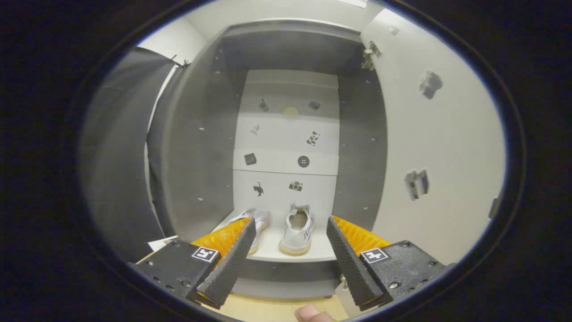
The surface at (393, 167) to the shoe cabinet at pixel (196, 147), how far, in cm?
35.1 cm

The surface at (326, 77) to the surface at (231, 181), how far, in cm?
55.8 cm

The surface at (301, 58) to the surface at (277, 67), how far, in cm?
11.3 cm

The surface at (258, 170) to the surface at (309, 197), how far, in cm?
18.9 cm

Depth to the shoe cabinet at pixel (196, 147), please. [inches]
9.2 in

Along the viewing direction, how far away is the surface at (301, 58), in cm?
36.0 cm

